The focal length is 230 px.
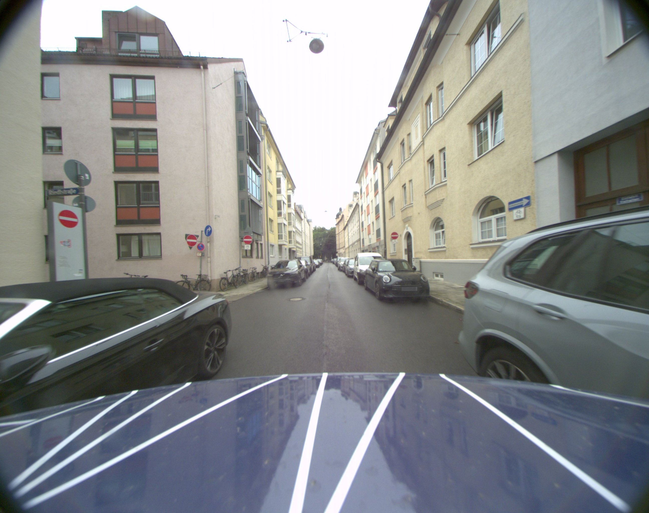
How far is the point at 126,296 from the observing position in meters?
2.38

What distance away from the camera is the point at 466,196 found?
9.35 metres

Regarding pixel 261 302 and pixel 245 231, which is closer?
pixel 261 302

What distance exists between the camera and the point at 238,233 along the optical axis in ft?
49.2

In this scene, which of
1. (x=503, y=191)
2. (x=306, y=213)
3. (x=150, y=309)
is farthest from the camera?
(x=306, y=213)

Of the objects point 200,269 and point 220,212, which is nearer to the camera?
point 200,269

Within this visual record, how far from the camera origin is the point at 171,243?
454 inches

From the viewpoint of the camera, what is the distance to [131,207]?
452 inches

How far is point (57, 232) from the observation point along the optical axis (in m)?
4.92

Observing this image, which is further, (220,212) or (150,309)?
(220,212)

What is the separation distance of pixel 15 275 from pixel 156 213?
812 cm

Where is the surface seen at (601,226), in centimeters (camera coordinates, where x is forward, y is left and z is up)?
(533, -645, 75)

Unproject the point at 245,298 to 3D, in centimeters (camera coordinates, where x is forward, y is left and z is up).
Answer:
(1036, 366, -181)

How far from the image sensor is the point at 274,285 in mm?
12835

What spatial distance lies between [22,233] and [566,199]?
1185 cm

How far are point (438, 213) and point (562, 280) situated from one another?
1129 cm

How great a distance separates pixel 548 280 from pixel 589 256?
0.84ft

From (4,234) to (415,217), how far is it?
1604 centimetres

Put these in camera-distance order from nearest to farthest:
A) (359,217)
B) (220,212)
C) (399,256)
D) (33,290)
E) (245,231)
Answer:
(33,290) < (220,212) < (245,231) < (399,256) < (359,217)

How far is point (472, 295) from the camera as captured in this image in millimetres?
2478

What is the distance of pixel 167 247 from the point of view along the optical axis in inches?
450

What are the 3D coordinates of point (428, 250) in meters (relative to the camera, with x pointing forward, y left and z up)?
(13.15, -5.90, 0.50)

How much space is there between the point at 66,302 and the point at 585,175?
934 centimetres
